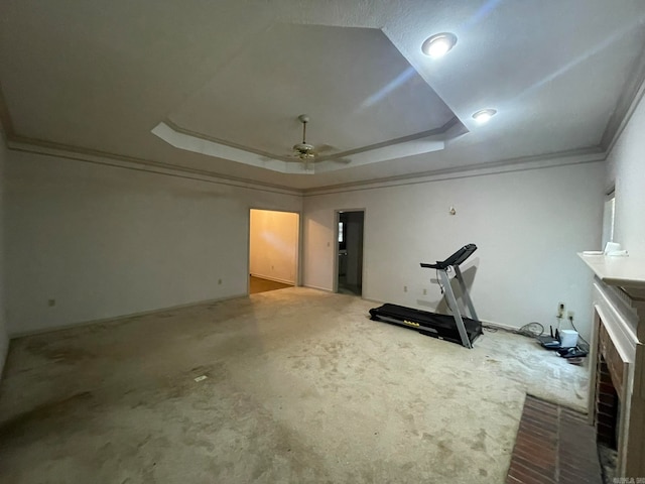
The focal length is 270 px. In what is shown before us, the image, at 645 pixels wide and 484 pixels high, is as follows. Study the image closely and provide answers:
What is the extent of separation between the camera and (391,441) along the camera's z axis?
5.92ft

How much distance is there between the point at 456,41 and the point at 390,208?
149 inches

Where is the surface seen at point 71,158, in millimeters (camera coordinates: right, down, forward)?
(-3469, -1147, 3658)

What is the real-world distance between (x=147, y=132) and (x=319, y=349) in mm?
3218

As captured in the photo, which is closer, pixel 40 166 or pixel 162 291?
pixel 40 166

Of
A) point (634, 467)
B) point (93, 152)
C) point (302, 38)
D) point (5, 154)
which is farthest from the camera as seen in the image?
point (93, 152)

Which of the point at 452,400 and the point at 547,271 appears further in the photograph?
the point at 547,271

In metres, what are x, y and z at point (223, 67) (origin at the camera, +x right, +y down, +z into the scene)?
(-0.72, -1.26, 1.92)

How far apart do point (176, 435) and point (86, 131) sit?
333 centimetres

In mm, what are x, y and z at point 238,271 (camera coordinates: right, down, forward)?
(-1783, 630, 5617)

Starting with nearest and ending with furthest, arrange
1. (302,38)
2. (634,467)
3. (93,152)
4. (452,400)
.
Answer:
1. (634,467)
2. (302,38)
3. (452,400)
4. (93,152)

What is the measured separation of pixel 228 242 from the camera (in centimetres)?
544

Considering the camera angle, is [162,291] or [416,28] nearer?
[416,28]

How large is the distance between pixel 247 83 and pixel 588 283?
4597mm

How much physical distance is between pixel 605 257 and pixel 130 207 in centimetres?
551

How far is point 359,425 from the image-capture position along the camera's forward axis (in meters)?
1.95

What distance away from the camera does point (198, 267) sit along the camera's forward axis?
5.01 metres

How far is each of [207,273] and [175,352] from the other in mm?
2243

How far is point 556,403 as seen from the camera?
224 centimetres

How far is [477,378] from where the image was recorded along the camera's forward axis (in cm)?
260

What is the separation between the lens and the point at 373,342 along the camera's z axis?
3424 mm

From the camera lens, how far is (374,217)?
17.8ft

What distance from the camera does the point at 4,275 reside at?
118 inches
